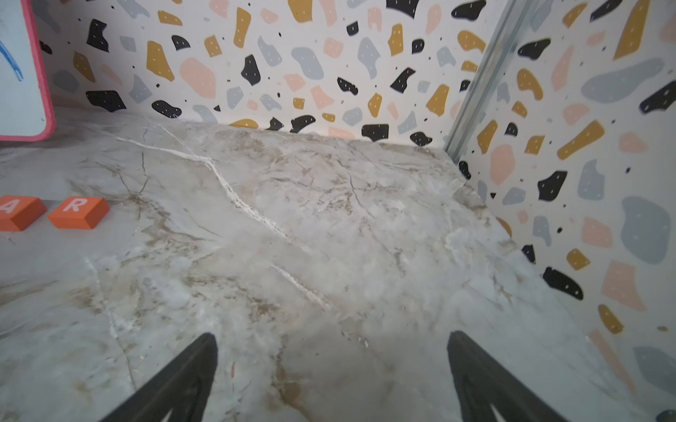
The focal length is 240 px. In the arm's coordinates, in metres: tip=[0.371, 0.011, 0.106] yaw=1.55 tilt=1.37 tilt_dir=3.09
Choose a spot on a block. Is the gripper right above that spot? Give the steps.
Block: at (78, 213)
Going straight down, the gripper lands at: (315, 414)
Offset right in the image ≈ -0.234 m
Offset up in the image ≈ 0.128 m
Image right, in the arm's axes = (cos(yaw), sin(yaw)) = (cos(1.55), sin(1.55)) = (0.021, 1.000)
Image up, in the arm's axes = (-sin(yaw), cos(yaw)) = (-1.000, 0.021)
Move = offset right × image right + offset up × image up = -0.234 × (0.021, 1.000) + 0.128 × (-1.000, 0.021) = (-0.133, -0.231) m
Goal = tip + move = (0.371, 0.011) + (-0.133, -0.231) = (0.238, -0.220) m
Length of the move = √((-0.133)² + (-0.231)²) = 0.267 m
Lined up (within 0.02 m)? 0.267 ≥ 0.02, so no
